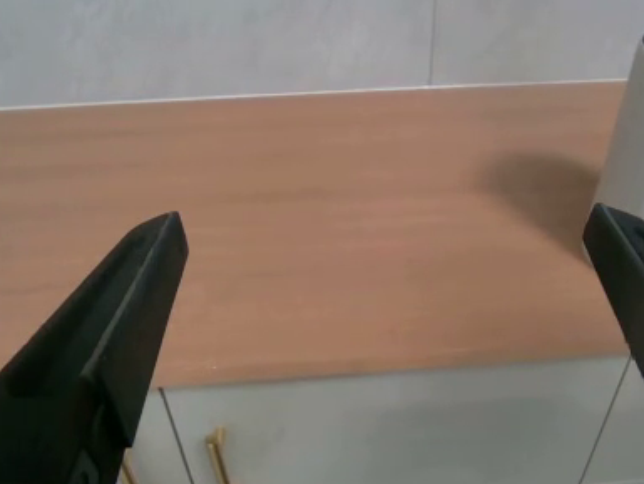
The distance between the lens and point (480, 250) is 0.514 m.
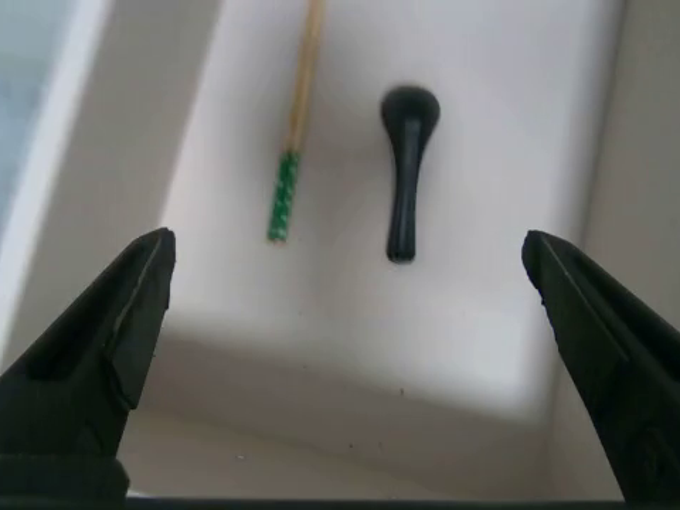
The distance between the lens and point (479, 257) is 0.363 m.
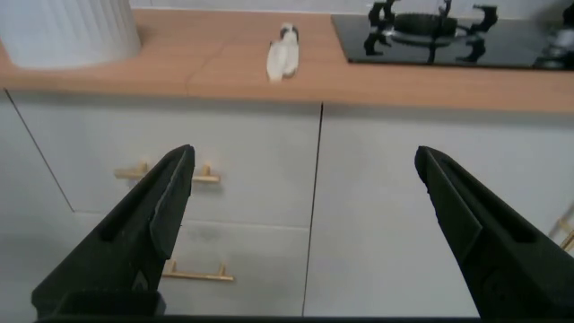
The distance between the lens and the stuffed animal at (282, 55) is 0.363 m.
